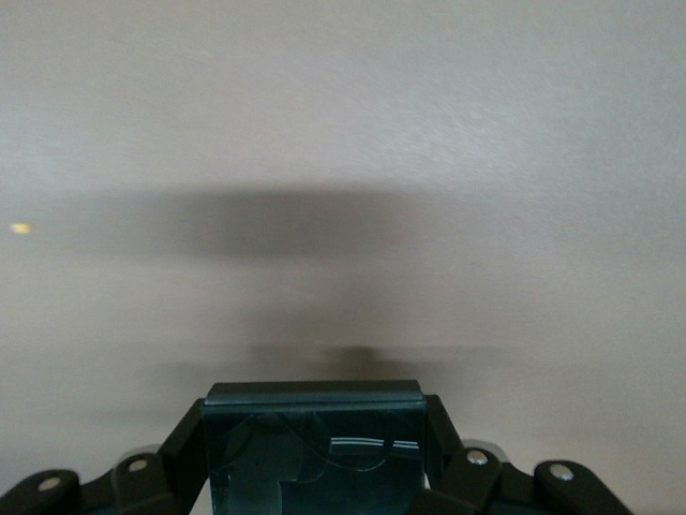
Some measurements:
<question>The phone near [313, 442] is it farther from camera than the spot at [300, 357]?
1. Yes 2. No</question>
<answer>2</answer>
